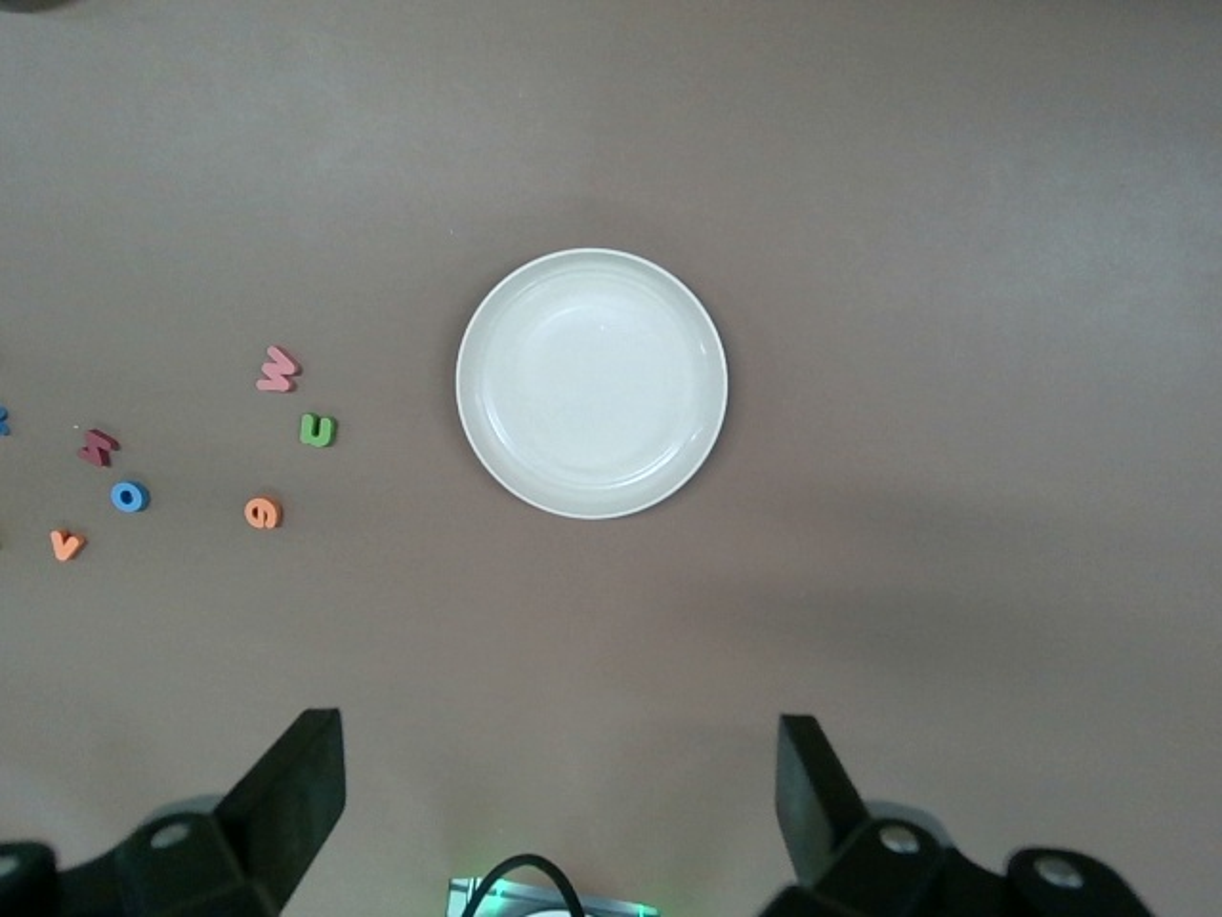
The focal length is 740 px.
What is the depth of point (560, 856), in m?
0.666
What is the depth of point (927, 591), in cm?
59.5
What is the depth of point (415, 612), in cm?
61.4
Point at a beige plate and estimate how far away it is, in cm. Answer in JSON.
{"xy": [590, 383], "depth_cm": 55.9}
